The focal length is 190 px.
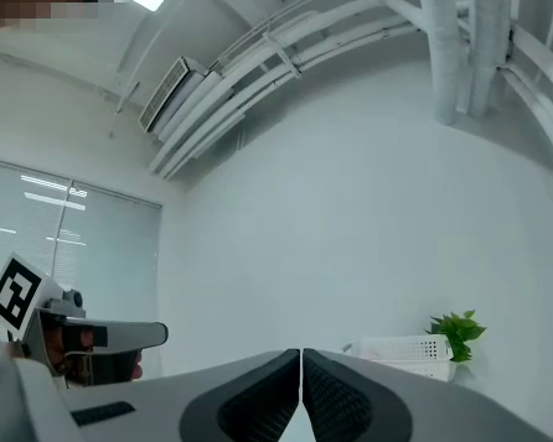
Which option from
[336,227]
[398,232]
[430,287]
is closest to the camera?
[430,287]

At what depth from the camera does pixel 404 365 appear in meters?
0.316

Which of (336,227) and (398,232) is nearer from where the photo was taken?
(398,232)

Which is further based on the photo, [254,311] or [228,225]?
[228,225]

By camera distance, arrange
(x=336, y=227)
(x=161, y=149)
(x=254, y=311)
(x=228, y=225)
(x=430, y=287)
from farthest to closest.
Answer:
1. (x=161, y=149)
2. (x=228, y=225)
3. (x=254, y=311)
4. (x=336, y=227)
5. (x=430, y=287)

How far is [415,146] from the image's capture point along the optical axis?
2.830 ft

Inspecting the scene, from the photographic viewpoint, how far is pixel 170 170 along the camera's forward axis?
224.6cm

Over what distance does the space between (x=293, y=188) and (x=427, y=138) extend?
897 mm

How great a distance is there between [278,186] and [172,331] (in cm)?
189.3

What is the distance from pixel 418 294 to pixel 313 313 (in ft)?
1.885

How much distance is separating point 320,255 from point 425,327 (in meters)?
0.667

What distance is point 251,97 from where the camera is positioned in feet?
4.980

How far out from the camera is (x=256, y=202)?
152.7 cm

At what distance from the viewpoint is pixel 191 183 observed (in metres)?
2.496

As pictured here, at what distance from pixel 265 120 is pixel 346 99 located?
2.701 ft

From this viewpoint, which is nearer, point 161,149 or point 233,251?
point 233,251

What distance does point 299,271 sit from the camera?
1.094 metres

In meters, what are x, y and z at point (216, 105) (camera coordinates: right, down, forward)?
(-0.573, -1.083, 1.654)

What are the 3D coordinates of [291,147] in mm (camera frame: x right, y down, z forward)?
(112, -577, 1454)

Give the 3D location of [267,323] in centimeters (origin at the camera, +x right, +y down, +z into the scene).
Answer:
(-7.7, 68.2, 112.9)

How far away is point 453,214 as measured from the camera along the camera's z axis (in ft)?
2.160

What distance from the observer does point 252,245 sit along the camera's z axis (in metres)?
1.412

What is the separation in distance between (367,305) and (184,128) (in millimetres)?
2143
